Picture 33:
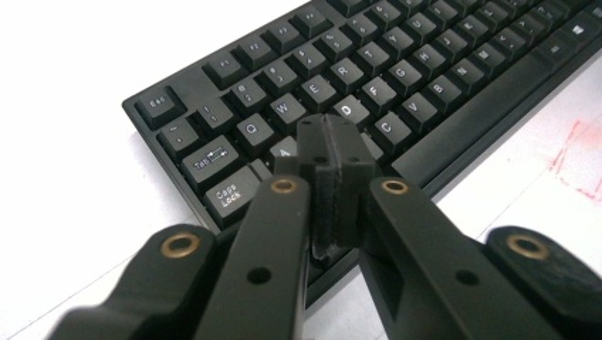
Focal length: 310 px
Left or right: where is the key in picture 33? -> left
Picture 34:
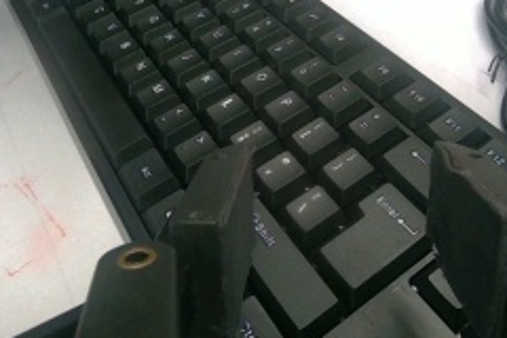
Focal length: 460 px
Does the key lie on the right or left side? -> right
